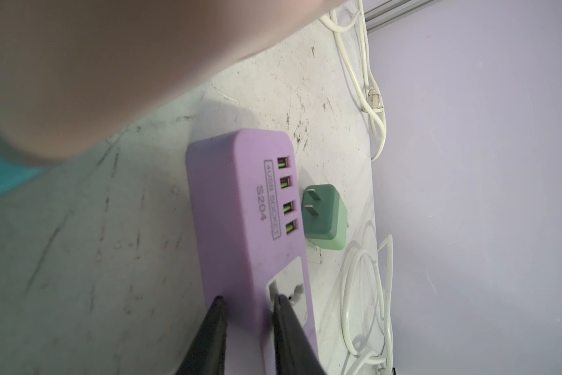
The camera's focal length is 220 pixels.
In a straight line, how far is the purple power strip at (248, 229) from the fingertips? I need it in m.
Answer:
About 0.035 meters.
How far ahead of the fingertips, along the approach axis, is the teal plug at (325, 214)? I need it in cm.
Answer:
About 8.6 centimeters.
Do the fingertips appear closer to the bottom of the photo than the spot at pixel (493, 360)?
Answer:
No.
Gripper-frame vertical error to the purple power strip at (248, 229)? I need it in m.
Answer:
0.034 meters up.
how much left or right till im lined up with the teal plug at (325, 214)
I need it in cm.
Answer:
6.1 centimeters to the right.
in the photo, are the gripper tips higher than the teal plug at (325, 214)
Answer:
No.
